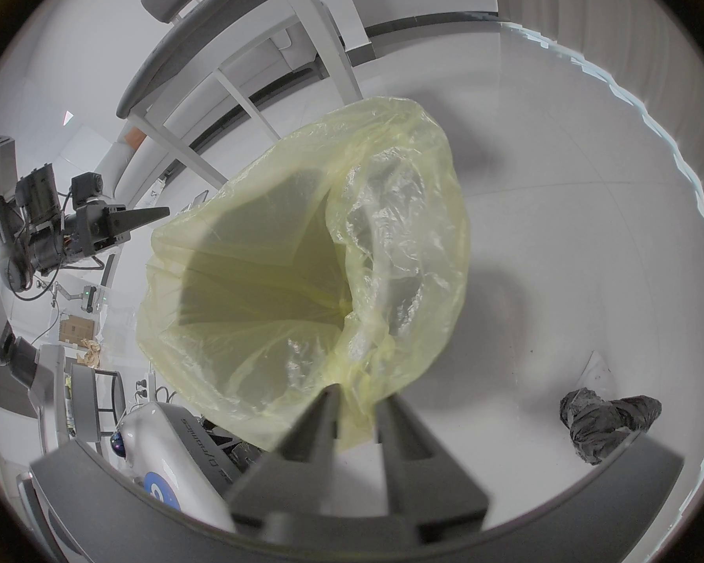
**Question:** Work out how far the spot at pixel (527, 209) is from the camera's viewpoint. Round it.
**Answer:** The spot at pixel (527, 209) sits 0.29 meters from the camera.

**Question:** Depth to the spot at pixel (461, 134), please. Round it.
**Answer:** The distance between the lens and the spot at pixel (461, 134) is 0.38 meters.

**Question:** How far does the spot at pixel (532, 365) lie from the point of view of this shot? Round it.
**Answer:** The estimated depth of the spot at pixel (532, 365) from the camera is 0.23 meters.

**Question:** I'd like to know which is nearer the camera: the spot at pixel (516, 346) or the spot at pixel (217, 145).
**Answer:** Checking the spot at pixel (516, 346) against the spot at pixel (217, 145), the one with less depth is the spot at pixel (516, 346).

